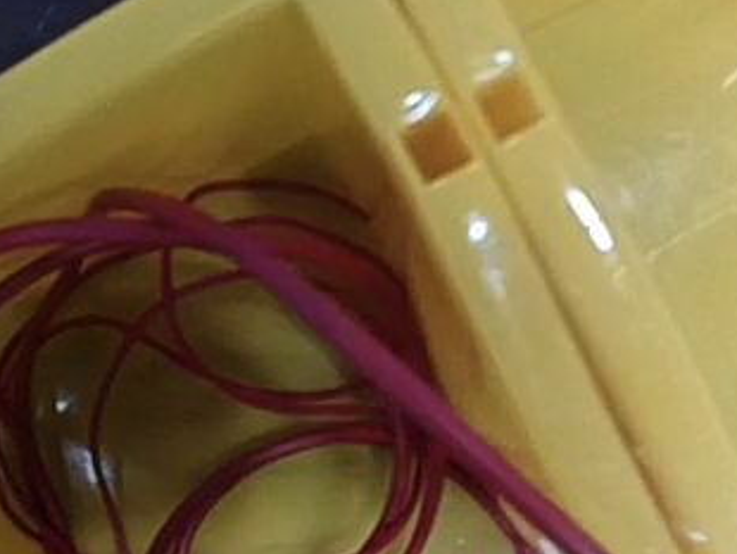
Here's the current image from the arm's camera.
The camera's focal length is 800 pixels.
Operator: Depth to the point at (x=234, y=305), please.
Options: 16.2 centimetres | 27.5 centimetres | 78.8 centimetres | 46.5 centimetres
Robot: 16.2 centimetres
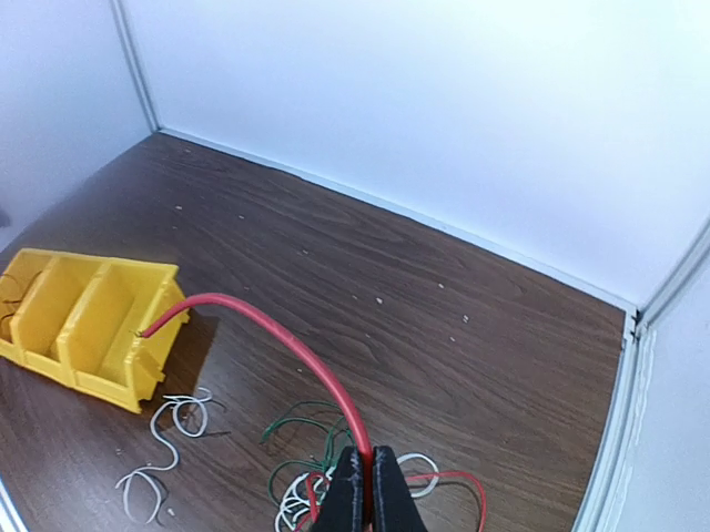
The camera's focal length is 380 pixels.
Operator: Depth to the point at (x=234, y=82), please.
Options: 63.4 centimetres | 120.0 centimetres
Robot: 63.4 centimetres
